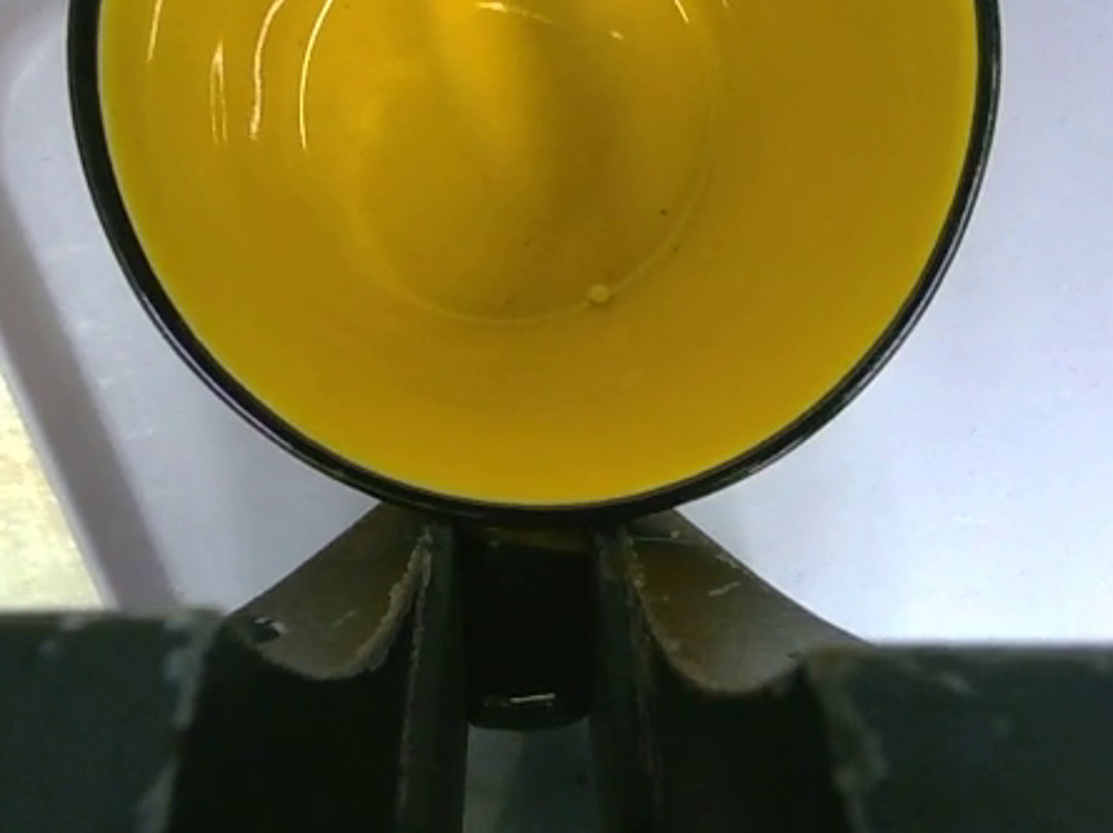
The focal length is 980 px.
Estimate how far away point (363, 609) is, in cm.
8.0
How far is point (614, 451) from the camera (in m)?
0.108
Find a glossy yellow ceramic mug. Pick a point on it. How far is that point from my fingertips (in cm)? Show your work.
Where the fingertips would meet: pixel (531, 448), depth: about 14.9 cm
Glossy yellow ceramic mug: pixel (531, 68), depth: about 15.9 cm
Ahead = object depth - fingertip depth = 15.9 - 14.9 = 1.0 cm
Right of the fingertips: about 0.0 cm
Down from the fingertips: about -6.0 cm
Distance = sqrt(ahead^2 + right^2 + down^2) = sqrt(1.0^2 + 0.0^2 + (-6.0)^2) = 6.1 cm
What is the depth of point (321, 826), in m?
0.056
